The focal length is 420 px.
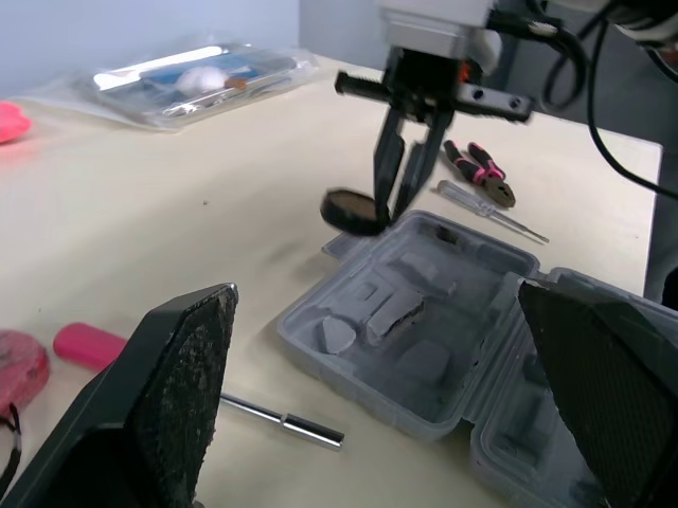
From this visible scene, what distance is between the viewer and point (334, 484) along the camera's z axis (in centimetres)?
19.5

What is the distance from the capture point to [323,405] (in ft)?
0.750

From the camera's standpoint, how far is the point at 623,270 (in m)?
0.365

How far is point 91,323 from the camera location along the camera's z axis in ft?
0.872

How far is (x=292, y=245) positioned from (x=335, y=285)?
7.3 cm

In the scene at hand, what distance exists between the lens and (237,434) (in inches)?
8.29

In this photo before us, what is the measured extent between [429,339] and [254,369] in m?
0.109

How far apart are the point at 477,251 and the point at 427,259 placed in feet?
0.156

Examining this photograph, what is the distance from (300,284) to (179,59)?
0.533 m

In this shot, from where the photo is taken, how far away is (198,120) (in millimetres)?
564

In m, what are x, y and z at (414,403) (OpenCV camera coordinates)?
(0.039, 0.079, 0.224)

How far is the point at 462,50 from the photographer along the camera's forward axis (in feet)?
0.577

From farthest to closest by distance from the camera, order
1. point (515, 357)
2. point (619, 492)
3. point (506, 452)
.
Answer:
point (515, 357), point (506, 452), point (619, 492)

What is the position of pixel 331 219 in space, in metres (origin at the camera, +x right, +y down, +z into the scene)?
(-0.007, -0.021, 0.248)

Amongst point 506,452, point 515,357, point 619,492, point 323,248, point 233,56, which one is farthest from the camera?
point 233,56

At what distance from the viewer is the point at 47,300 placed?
0.280 metres

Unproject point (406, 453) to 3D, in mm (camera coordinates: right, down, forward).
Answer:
(32, 100, 210)

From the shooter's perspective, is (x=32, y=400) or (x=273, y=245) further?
(x=273, y=245)

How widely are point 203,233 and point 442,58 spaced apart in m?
0.236

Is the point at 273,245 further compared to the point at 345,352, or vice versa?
the point at 273,245

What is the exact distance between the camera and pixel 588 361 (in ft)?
0.245

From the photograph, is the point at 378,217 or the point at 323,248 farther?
the point at 323,248

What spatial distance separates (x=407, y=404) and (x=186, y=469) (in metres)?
0.170
